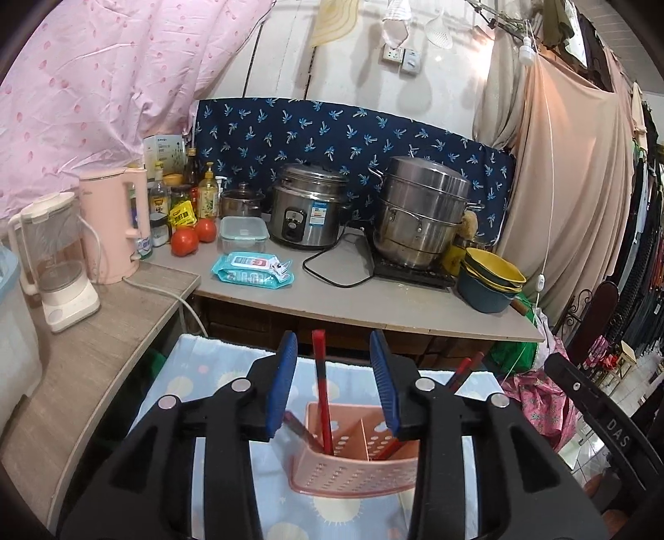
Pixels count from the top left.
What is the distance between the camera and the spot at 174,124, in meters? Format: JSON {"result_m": 0.768}
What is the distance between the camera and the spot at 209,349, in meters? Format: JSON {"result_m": 0.406}
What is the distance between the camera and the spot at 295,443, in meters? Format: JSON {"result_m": 0.293}
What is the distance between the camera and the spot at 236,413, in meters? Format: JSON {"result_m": 0.063}
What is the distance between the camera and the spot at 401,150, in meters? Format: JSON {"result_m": 0.928}
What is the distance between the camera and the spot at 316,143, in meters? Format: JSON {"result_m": 0.930}
